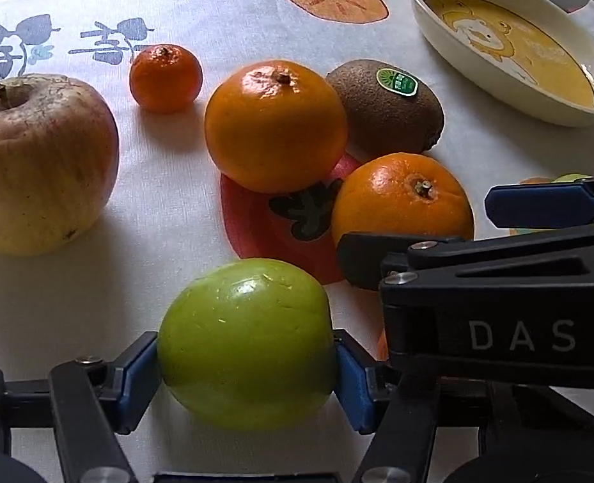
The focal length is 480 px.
**Question:** Who's farther from the camera here, the spot at (276, 109) or the spot at (147, 30)?
**Answer:** spot at (147, 30)

**Question:** the depth at the spot at (71, 229), in mm?
**Answer:** 156

**Question:** Length of the straight line joining the spot at (147, 30) and the spot at (35, 175), in mm?
**Answer:** 176

